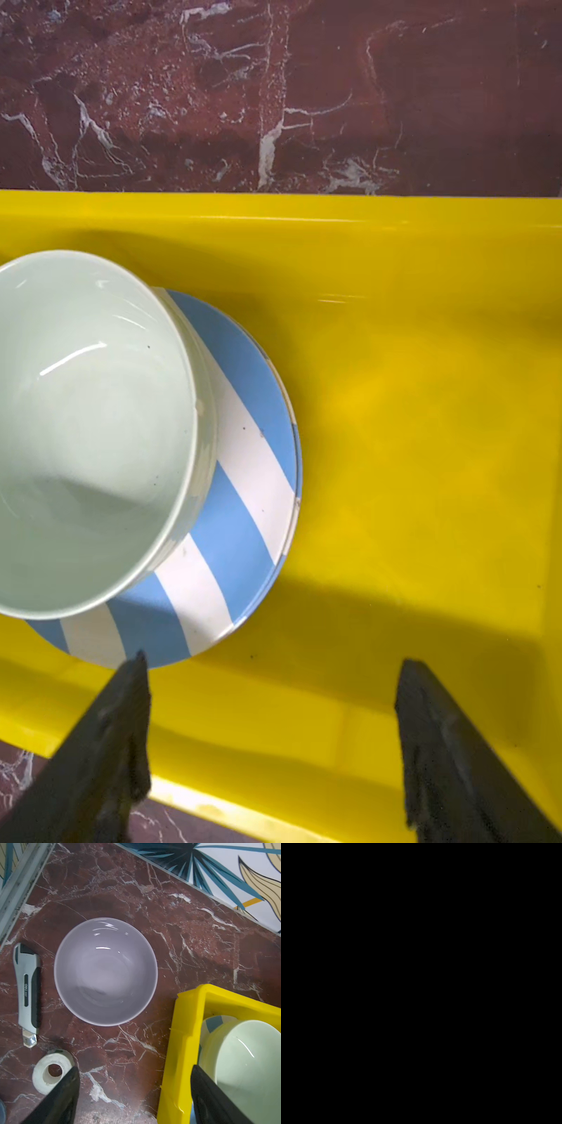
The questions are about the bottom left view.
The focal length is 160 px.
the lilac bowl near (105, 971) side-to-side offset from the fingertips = 5.4 cm to the left
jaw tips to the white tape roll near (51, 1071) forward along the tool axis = 10.8 cm
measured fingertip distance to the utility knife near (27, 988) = 23.6 cm
